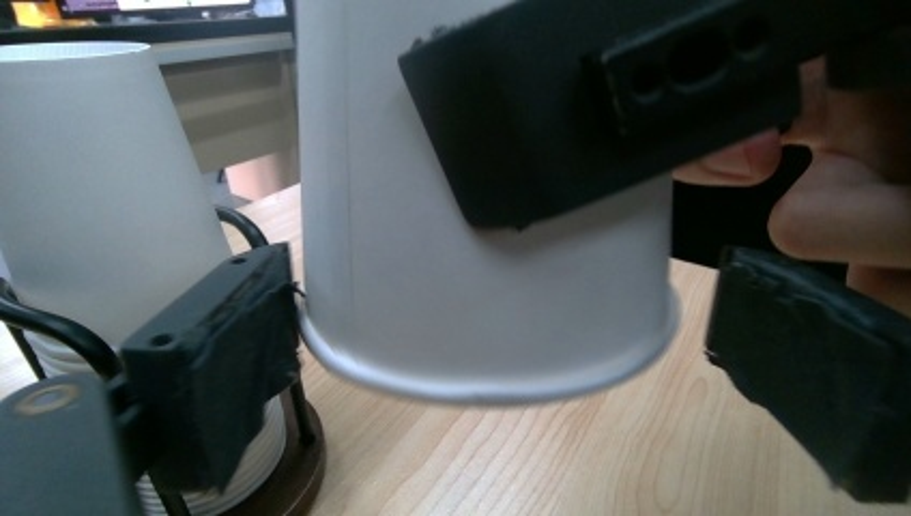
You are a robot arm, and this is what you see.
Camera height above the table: 8 in
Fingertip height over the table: 6 in
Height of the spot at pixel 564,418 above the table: 0 in
